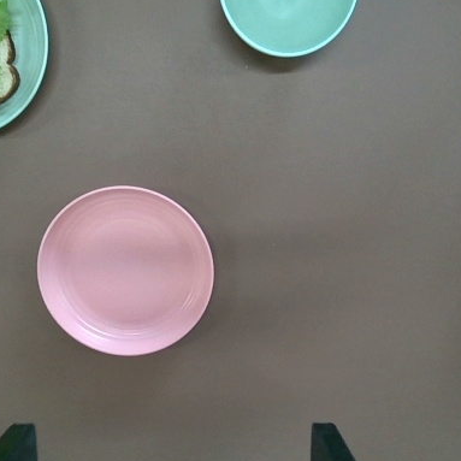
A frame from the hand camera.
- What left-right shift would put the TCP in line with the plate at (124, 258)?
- 3.3 in left, more or less.
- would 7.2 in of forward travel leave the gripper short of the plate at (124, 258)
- yep
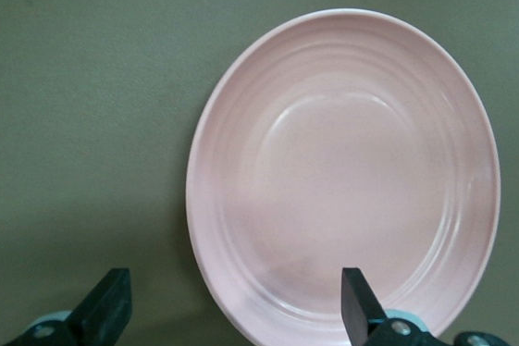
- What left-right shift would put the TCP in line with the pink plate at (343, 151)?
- 2.5 in right, more or less.
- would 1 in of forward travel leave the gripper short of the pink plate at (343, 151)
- yep
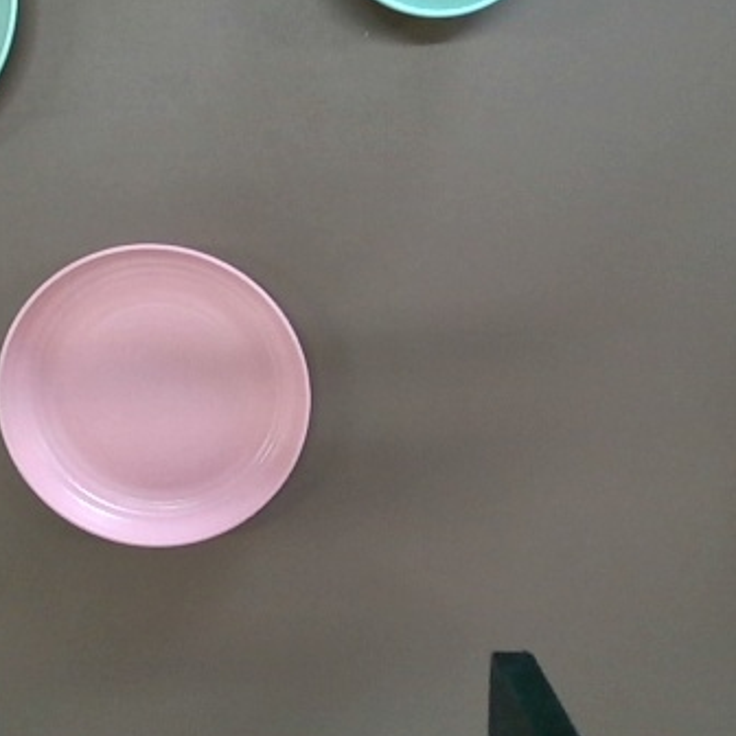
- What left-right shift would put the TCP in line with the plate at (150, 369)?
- 3.4 in left, more or less.
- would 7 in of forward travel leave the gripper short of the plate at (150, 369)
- yep
